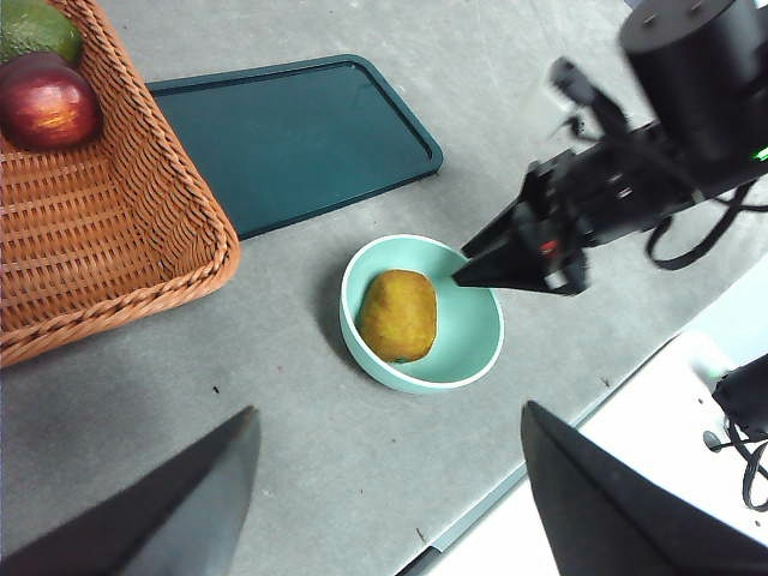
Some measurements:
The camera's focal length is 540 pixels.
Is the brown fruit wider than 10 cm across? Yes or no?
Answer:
No.
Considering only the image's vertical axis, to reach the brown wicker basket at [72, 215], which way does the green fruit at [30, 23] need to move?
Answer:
Down.
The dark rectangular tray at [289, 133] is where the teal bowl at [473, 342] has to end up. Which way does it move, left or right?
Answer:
Left.
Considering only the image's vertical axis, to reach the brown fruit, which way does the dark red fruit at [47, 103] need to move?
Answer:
Down.
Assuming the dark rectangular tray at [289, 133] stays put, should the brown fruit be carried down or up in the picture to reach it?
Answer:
Up.
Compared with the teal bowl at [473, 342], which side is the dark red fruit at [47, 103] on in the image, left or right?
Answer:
Left.
